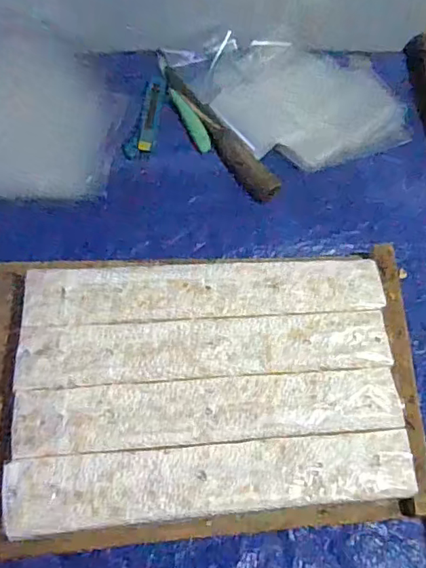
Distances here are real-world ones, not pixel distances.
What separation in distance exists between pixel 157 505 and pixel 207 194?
0.377 m

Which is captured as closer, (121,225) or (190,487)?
(190,487)

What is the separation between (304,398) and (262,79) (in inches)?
18.50

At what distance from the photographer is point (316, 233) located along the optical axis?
2.137ft

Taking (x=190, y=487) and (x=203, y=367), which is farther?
(x=203, y=367)

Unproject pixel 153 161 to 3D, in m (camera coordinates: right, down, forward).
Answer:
(-0.071, -0.152, 0.683)

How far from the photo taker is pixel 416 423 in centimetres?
50.0

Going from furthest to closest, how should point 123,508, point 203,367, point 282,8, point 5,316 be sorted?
1. point 282,8
2. point 5,316
3. point 203,367
4. point 123,508

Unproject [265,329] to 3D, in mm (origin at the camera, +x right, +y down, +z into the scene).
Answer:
(56, 48, 535)

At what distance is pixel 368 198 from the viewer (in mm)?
669

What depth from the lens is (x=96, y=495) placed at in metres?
0.463

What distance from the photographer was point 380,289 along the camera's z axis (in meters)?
0.560

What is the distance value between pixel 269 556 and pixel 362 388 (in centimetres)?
18.8

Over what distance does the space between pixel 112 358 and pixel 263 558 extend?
0.804ft

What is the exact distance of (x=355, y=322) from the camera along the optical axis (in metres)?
0.538

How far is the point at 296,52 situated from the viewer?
77.3 cm

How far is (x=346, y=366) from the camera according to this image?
51.6 cm

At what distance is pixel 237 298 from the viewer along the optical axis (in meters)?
0.549

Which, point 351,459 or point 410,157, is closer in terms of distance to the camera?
point 351,459

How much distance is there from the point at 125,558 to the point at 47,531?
0.296 ft

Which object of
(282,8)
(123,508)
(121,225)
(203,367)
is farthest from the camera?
(282,8)

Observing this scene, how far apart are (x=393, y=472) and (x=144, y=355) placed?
267 mm

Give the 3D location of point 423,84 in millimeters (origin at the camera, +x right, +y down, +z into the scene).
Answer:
(313, -295, 758)
